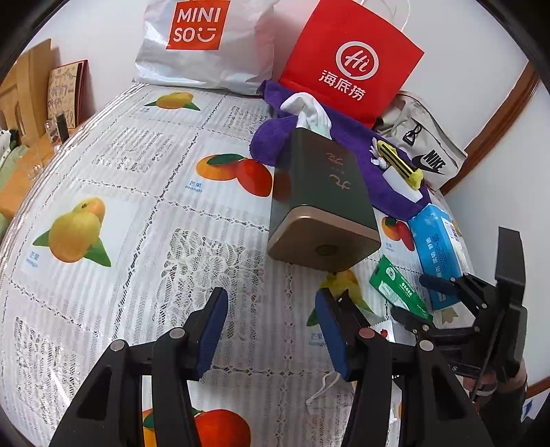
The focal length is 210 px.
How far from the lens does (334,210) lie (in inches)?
5.62

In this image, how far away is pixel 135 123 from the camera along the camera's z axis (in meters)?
0.198

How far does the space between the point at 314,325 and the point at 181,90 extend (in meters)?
0.385

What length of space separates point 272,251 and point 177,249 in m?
0.074

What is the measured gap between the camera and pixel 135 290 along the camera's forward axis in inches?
4.82

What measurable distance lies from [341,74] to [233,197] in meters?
0.335

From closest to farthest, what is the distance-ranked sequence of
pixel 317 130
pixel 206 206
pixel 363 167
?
pixel 206 206 < pixel 317 130 < pixel 363 167

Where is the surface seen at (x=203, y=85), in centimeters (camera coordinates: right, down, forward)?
(-11.3, -25.5, 26.9)

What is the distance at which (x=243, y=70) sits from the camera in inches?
10.31

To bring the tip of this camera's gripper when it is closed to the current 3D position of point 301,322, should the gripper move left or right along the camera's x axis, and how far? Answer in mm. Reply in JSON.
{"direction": "right", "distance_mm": 24}

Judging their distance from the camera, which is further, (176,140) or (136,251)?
(176,140)

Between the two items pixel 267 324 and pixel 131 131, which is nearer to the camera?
pixel 267 324

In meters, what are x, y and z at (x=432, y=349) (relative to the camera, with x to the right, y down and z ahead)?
(0.066, 0.045, 0.058)

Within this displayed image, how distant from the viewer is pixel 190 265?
14.8 centimetres

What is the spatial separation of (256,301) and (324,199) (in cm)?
8.9

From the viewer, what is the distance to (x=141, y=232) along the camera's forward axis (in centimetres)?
14.4

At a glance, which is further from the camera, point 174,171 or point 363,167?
point 363,167

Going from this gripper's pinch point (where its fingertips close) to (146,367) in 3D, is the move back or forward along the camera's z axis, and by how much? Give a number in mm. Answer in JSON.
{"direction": "back", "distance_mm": 69}

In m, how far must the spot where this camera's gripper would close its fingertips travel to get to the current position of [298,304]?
0.046

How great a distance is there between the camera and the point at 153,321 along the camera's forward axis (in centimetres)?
11.7

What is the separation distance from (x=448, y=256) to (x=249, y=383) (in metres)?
0.292

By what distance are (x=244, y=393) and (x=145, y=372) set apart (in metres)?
0.080

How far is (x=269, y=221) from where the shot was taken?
19.6 centimetres

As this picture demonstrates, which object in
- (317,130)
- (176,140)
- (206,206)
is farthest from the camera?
(317,130)

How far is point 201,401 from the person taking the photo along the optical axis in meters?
0.102

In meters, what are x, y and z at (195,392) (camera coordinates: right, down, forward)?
(-0.050, 0.100, 0.104)

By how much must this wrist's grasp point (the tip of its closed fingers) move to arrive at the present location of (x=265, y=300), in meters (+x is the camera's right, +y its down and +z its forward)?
(-0.005, 0.012, 0.026)
